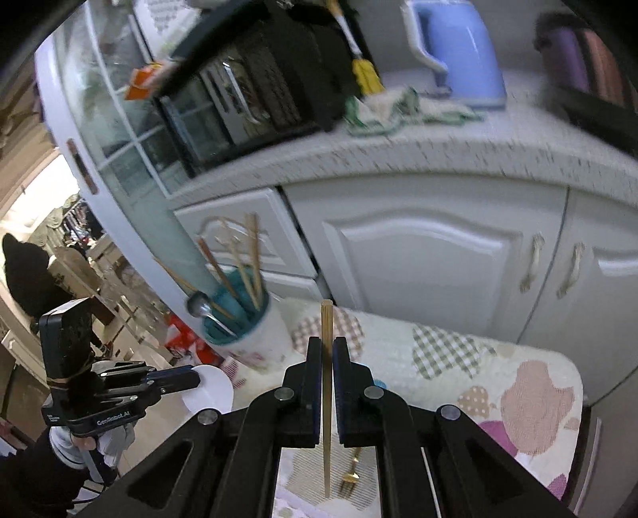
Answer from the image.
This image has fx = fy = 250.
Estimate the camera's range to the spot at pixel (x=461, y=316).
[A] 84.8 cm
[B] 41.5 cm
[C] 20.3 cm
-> [B] 41.5 cm
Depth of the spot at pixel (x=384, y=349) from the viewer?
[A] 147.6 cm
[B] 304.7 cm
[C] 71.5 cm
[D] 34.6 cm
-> [D] 34.6 cm
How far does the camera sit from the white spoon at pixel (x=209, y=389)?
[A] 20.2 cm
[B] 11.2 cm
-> [A] 20.2 cm
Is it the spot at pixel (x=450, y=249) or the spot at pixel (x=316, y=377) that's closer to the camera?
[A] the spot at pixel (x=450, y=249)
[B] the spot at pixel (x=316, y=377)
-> [B] the spot at pixel (x=316, y=377)
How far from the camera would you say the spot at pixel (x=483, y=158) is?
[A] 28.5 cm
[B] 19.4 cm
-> [B] 19.4 cm
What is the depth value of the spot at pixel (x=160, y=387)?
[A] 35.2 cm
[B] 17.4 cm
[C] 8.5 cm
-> [B] 17.4 cm
